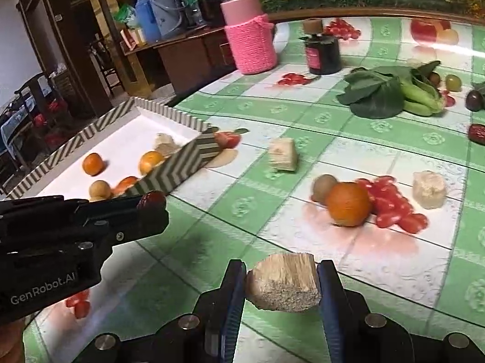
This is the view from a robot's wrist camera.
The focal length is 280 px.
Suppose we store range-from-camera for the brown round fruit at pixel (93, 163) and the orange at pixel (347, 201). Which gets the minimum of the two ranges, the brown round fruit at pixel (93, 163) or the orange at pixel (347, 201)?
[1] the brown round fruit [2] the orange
[2] the orange
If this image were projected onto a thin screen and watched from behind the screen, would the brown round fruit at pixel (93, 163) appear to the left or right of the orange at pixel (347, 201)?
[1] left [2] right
[2] right
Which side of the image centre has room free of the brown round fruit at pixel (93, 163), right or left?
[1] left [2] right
[2] right
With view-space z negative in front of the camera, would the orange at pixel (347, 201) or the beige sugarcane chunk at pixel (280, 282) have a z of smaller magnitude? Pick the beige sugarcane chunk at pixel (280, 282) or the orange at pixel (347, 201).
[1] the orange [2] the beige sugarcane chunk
[2] the beige sugarcane chunk
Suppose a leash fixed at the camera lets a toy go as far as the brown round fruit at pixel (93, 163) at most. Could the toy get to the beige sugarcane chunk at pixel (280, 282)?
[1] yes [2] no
[1] yes
